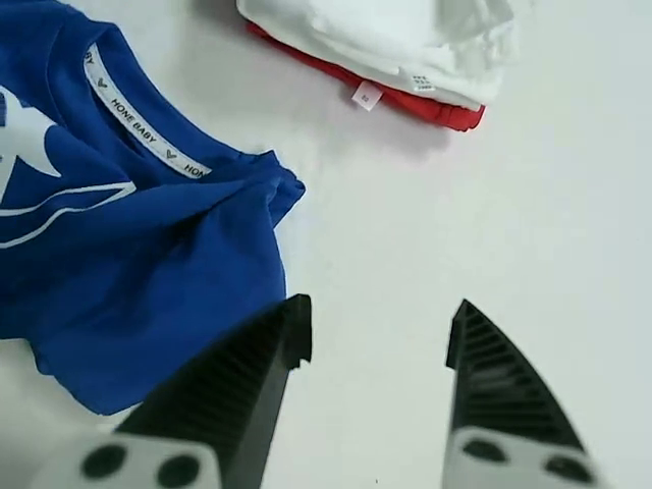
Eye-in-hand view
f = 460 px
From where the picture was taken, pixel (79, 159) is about 22.3cm away.
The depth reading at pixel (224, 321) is 22.8cm.
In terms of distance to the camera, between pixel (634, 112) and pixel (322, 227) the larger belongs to pixel (634, 112).
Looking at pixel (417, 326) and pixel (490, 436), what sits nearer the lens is pixel (490, 436).
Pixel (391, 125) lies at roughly 29.1cm from the camera.
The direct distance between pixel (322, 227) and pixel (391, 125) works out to 8.1cm.
